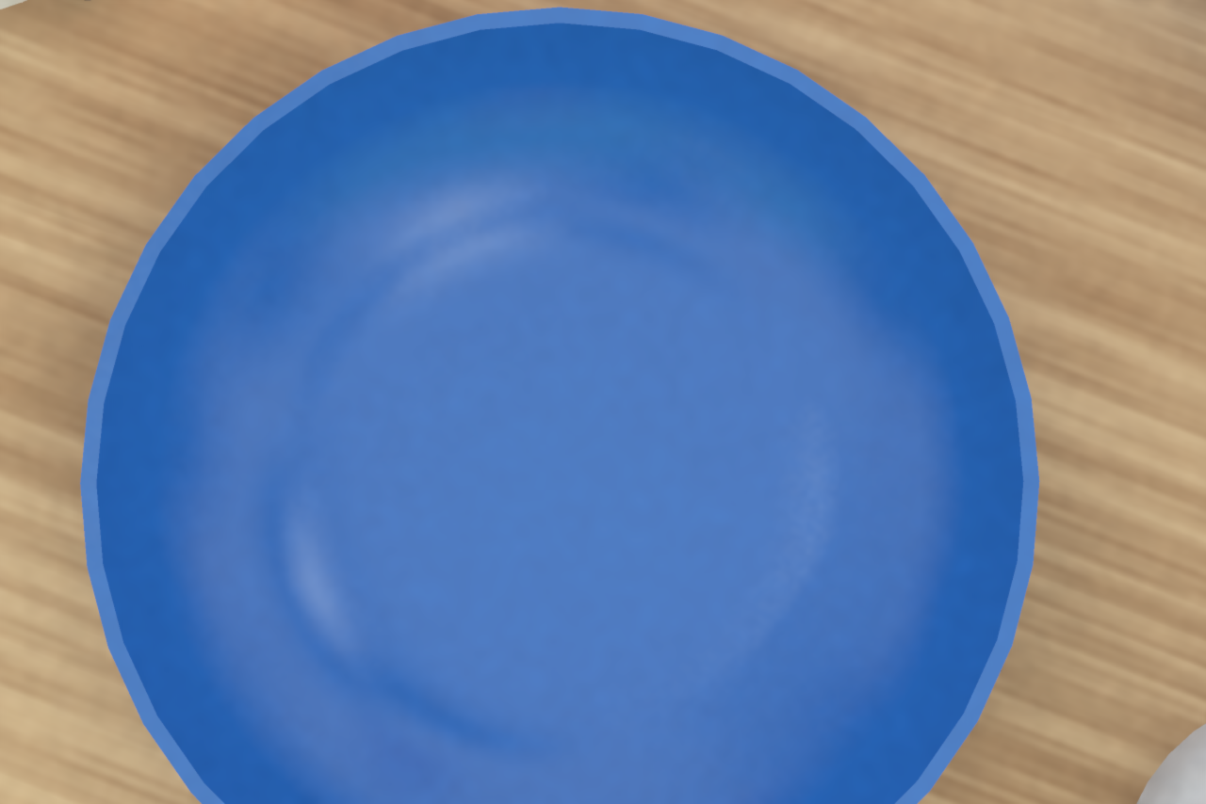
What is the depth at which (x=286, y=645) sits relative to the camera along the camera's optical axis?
1.948 ft

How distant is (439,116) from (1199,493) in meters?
0.169

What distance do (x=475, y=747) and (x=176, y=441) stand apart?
3.30 inches

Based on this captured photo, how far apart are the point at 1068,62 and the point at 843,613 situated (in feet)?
0.396

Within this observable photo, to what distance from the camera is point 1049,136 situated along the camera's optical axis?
0.612m

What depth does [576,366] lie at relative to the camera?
0.605 meters

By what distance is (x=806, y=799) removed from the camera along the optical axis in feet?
1.906

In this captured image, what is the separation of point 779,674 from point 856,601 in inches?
0.83

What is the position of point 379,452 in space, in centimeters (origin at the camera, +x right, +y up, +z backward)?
(-4.4, -1.0, -60.3)

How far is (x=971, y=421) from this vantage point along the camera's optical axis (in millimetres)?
581

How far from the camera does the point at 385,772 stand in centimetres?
59.0

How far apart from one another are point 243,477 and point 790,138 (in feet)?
0.412

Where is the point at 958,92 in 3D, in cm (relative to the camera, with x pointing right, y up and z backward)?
(7.2, 6.2, -61.2)

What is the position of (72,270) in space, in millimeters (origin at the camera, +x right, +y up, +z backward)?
(-106, 26, -609)

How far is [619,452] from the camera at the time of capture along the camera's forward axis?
1.981 ft

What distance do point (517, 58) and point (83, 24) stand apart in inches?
3.70

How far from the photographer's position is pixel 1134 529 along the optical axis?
1.994 feet

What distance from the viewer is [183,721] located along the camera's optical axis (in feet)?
1.870
